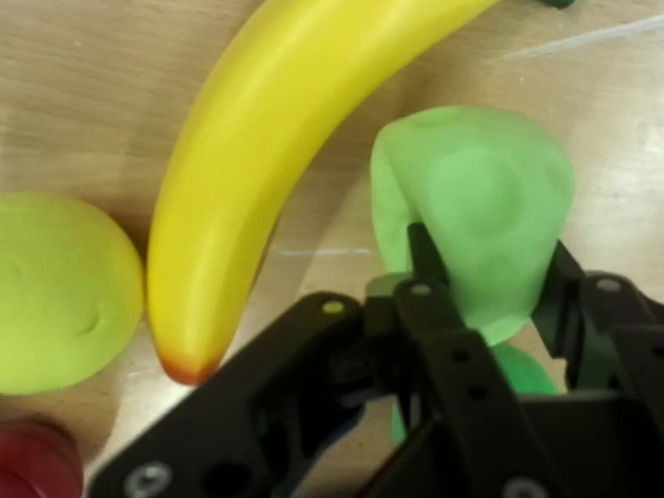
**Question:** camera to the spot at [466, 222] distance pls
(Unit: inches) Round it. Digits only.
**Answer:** 5

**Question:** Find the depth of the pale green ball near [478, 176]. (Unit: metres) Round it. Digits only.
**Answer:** 0.14

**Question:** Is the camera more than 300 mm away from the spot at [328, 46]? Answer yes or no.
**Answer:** No

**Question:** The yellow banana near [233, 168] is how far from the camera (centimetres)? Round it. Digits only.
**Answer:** 16

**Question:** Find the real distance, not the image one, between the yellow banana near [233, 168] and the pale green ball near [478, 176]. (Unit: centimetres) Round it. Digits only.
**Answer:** 7

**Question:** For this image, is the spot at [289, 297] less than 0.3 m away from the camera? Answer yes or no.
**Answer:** Yes

